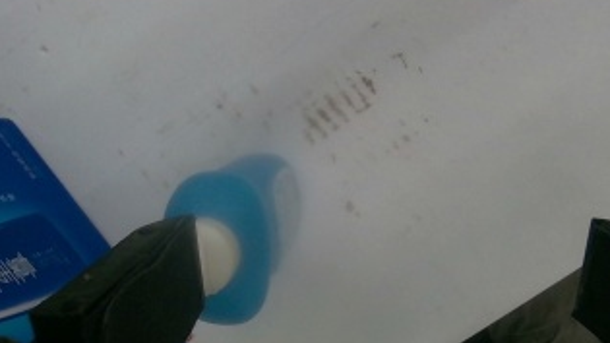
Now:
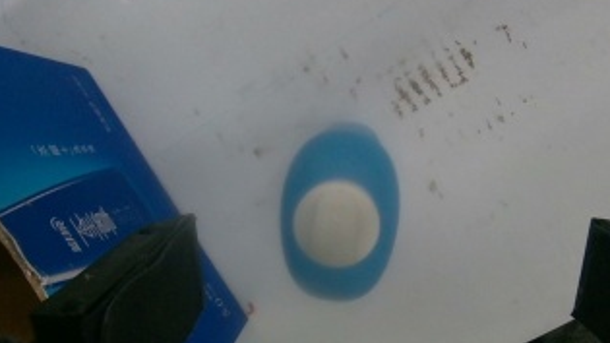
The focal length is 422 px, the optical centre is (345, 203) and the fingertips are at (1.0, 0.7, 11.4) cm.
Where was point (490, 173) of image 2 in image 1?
[402, 189]
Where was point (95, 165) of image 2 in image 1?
[15, 213]
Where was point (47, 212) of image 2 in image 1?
out of view
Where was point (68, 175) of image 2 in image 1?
out of view
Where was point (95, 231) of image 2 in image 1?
[11, 277]
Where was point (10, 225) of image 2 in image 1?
out of view
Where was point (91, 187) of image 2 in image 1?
[9, 234]
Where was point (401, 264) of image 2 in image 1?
[328, 281]
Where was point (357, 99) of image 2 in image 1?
[270, 130]
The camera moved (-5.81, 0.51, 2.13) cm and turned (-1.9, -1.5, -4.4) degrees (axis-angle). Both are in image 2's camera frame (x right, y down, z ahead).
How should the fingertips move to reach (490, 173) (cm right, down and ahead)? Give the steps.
Match in image 1: (402, 189)
Lens distortion: small
Corrected for the turn = (402, 189) rotated by (1.9, 1.5, 4.4) degrees = (415, 180)
Shift in x = 415 - 490 = -75 px
Pixels from centre = 415 - 345 = 70 px
Depth = (focal length * move right - pixels from centre * move ahead) / shift = (422 * (-5.81) - 70 * 2.13) / (-75) = (-2451.82 - 149.1) / (-75) = -2600.92 / (-75) = 34.7 cm
Right of the camera = (x - centre x) * depth / focal length = (490 - 345) * 34.7 / 422 = 11.9 cm
Down from the camera = (y - centre y) * depth / focal length = (173 - 203) * 34.7 / 422 = -2.5 cm
From the fingertips = (right, down, depth) - fingertips = (11.9, -2.5, 34.7) - (1.0, 0.7, 11.4) = (10.9, -3.2, 23.3) cm
Between the fingers? no
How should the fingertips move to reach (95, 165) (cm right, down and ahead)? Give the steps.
Match in image 1: (15, 213)
Lens distortion: small
Corrected for the turn = (15, 213) rotated by (1.9, 1.5, 4.4) degrees = (33, 175)
Shift in x = 33 - 95 = -62 px
Pixels from centre = 33 - 345 = -312 px
Depth = (focal length * move right - pixels from centre * move ahead) / shift = (422 * (-5.81) - (-312) * 2.13) / (-62) = (-2451.82 - (-664.56)) / (-62) = -1787.26 / (-62) = 28.8 cm
Right of the camera = (x - centre x) * depth / focal length = (95 - 345) * 28.8 / 422 = -17.1 cm
Down from the camera = (y - centre y) * depth / focal length = (165 - 203) * 28.8 / 422 = -2.6 cm
From the fingertips = (right, down, depth) - fingertips = (-17.1, -2.6, 28.8) - (1.0, 0.7, 11.4) = (-18.1, -3.3, 17.4) cm
Between the fingers? no
